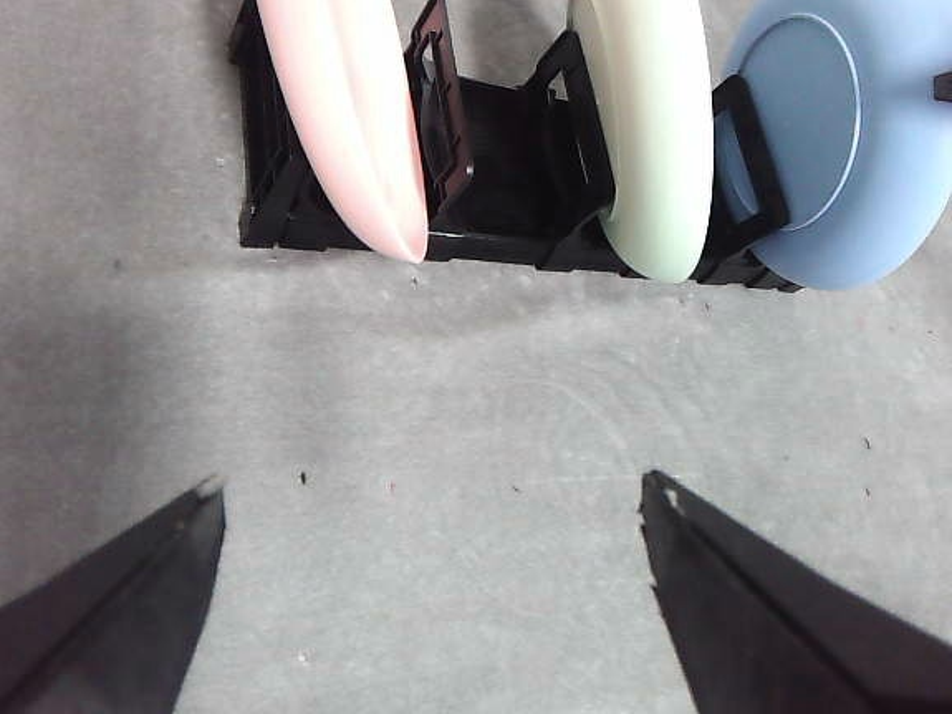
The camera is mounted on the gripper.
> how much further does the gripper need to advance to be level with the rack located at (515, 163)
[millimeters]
Estimated 341 mm.
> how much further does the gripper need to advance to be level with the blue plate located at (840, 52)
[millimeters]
Estimated 297 mm.
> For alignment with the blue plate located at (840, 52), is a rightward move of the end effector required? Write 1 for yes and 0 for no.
1
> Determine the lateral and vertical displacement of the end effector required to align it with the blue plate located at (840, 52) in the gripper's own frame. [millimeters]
You'd move 202 mm to the right and 63 mm up.
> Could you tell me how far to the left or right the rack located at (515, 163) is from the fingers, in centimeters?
It's 4.6 cm to the right.
